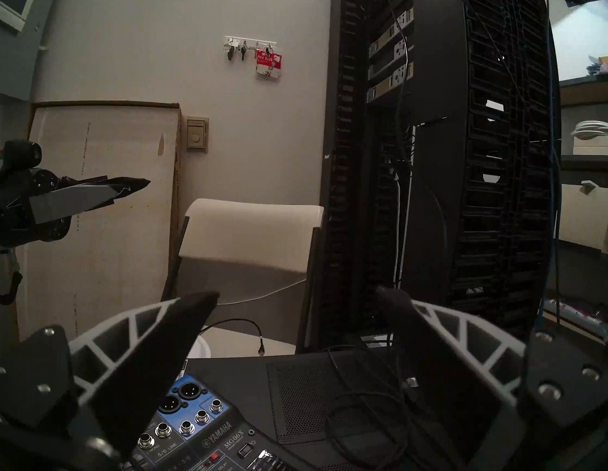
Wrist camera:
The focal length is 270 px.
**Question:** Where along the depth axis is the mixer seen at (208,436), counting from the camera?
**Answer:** roughly 0.199 m

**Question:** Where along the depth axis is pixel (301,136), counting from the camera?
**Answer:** roughly 1.127 m

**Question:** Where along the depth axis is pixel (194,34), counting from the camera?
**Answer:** roughly 0.933 m

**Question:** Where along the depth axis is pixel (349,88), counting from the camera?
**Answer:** roughly 0.977 m

